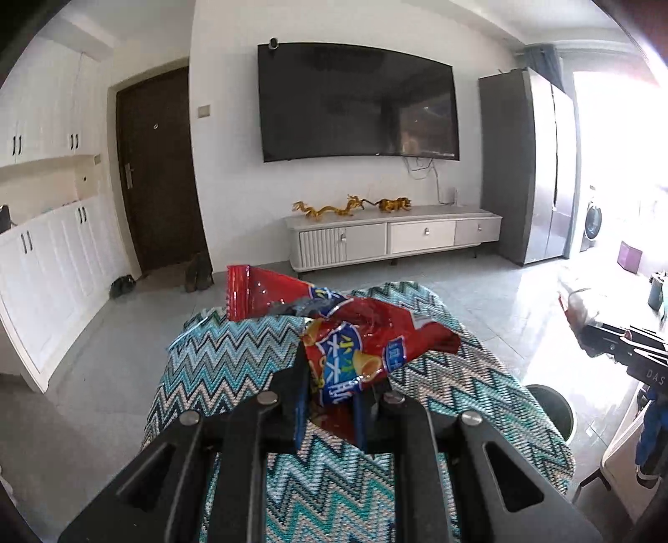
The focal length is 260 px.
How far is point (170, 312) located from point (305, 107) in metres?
1.65

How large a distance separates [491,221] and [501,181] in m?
0.40

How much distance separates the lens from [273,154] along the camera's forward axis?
1496mm

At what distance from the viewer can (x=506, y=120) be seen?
148.3cm

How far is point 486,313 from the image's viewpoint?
127.6cm

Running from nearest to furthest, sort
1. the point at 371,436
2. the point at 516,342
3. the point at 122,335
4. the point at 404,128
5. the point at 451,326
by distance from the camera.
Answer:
1. the point at 371,436
2. the point at 451,326
3. the point at 516,342
4. the point at 122,335
5. the point at 404,128

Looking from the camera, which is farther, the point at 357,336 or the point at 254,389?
the point at 254,389

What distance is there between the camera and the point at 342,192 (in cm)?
176.5

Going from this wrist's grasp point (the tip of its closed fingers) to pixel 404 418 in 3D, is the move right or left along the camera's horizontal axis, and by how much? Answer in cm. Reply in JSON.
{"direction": "right", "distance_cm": 2.3}

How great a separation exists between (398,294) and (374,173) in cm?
143.0

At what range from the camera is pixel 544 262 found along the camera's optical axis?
6.074 feet

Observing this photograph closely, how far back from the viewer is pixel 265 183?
63.68 inches

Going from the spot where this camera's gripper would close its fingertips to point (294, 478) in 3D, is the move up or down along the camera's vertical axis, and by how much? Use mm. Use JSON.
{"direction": "down", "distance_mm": 202}

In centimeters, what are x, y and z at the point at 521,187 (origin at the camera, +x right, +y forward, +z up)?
(158.6, 158.5, 77.5)

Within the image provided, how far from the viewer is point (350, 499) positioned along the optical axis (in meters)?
0.21

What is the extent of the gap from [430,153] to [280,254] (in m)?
1.42

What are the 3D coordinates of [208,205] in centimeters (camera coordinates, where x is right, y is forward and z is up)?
(-85.5, 159.4, 53.0)

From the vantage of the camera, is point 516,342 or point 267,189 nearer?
point 516,342

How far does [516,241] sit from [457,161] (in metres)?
0.87

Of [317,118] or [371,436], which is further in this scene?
[317,118]

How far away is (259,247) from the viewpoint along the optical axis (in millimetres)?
1806

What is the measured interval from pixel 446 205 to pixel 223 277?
1.92 meters

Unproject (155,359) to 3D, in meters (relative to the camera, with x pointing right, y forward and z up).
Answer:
(-0.928, 1.087, -0.414)

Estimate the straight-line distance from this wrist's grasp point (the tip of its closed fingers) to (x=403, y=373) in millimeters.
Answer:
311

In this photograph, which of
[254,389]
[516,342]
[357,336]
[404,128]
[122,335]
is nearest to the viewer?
[357,336]

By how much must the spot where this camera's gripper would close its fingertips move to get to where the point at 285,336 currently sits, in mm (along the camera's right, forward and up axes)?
(-89, 367, -76)

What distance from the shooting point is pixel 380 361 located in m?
0.09
